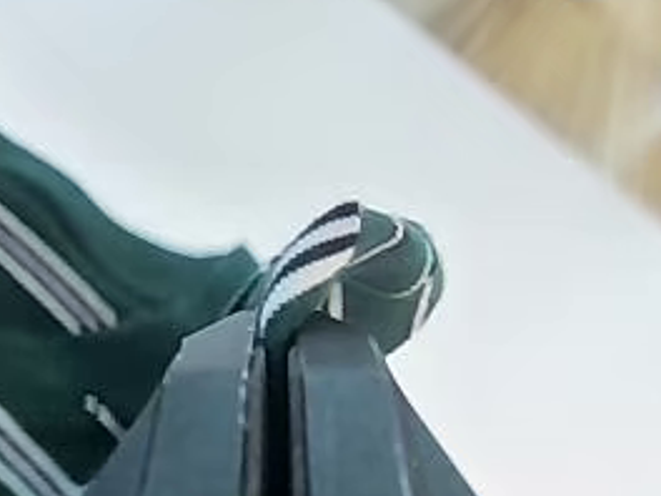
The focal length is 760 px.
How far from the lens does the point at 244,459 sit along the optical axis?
0.065 meters

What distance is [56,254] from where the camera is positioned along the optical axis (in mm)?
163

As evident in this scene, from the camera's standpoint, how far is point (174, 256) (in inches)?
7.18

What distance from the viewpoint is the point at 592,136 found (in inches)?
16.20

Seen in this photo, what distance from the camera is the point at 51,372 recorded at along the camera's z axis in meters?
0.143

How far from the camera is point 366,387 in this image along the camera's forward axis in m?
0.072
